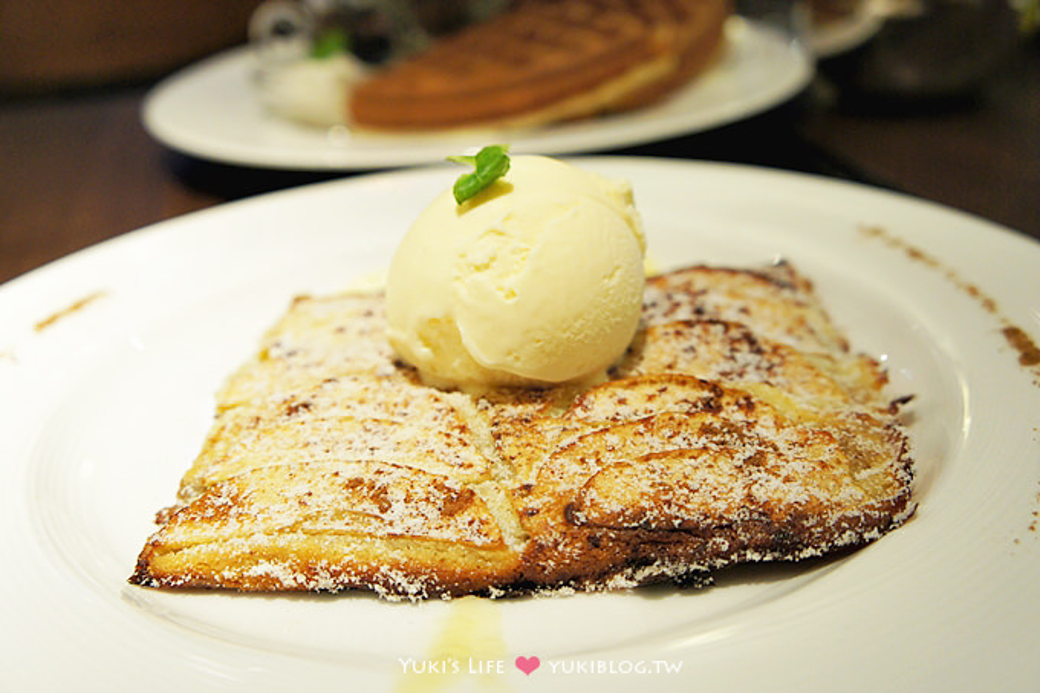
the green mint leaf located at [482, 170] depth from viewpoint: 24.5 cm
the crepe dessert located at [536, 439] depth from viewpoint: 23.1 cm
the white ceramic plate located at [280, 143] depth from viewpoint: 46.1 cm
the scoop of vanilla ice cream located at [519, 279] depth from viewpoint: 23.9 cm
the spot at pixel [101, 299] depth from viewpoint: 29.9 cm
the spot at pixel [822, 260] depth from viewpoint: 29.8 cm
